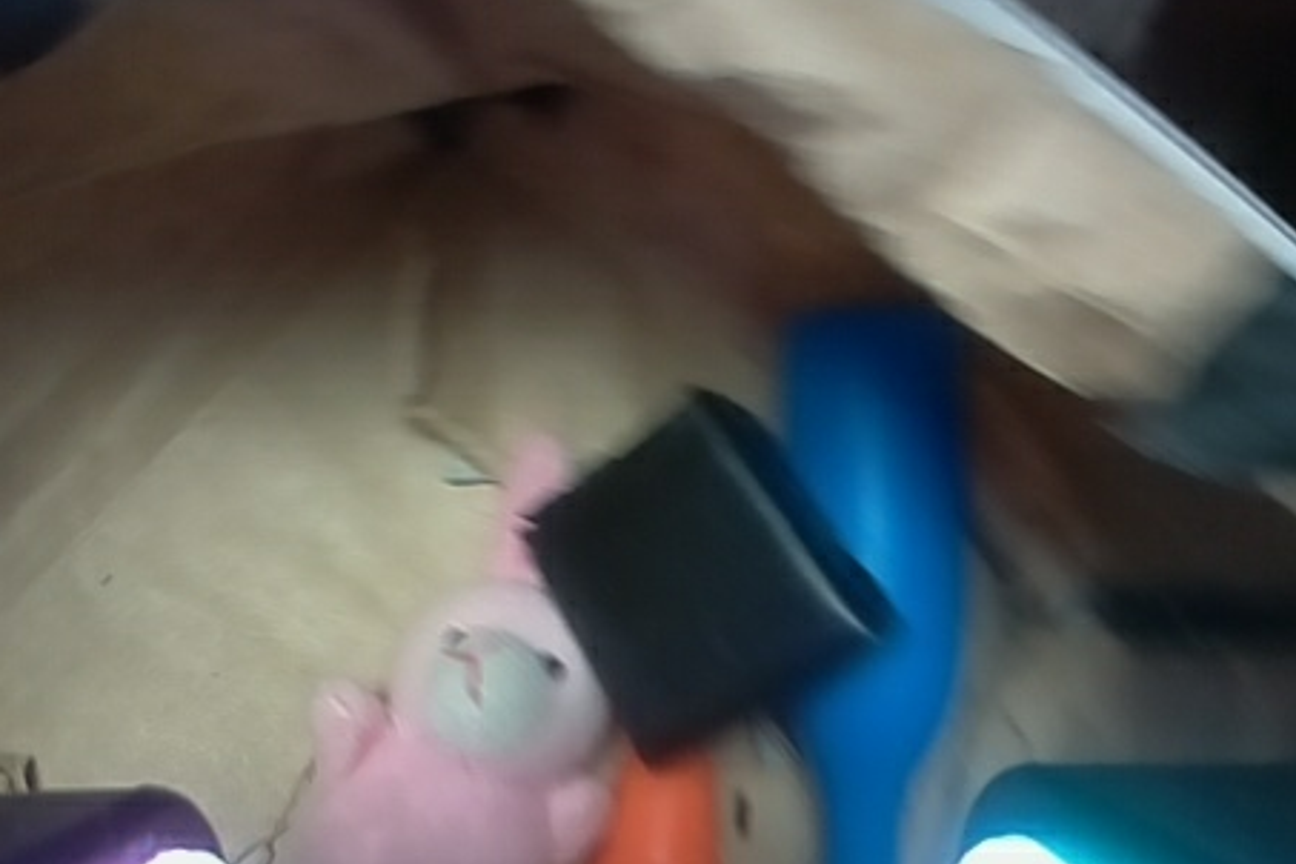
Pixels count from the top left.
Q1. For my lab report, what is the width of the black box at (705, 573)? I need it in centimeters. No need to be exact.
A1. Approx. 4 cm

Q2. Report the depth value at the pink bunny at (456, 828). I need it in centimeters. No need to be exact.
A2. Approx. 14 cm

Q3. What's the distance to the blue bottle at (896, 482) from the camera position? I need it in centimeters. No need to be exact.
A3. Approx. 16 cm

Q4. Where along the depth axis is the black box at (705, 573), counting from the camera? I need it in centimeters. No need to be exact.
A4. Approx. 14 cm

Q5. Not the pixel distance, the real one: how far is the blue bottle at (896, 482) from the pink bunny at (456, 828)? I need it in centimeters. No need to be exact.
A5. Approx. 9 cm

